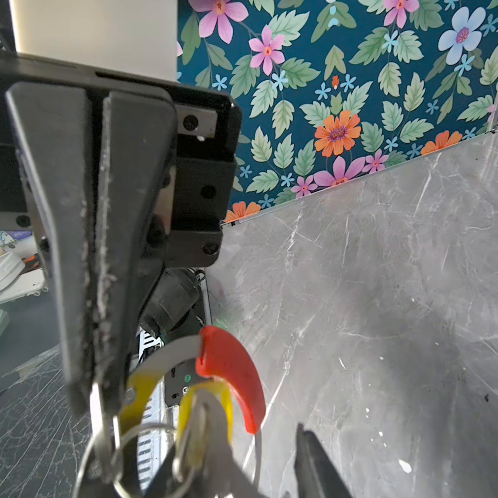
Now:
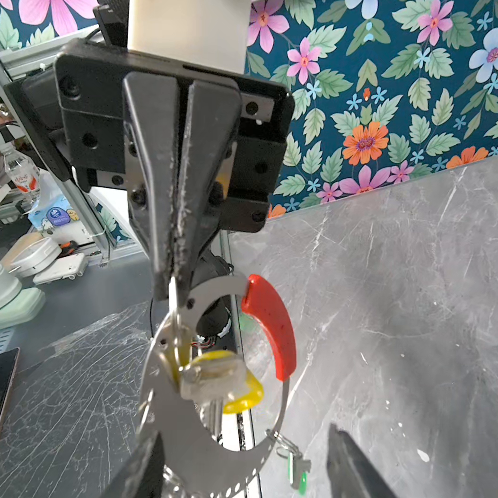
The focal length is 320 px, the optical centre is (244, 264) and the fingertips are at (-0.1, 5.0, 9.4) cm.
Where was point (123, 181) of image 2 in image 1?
[31, 223]
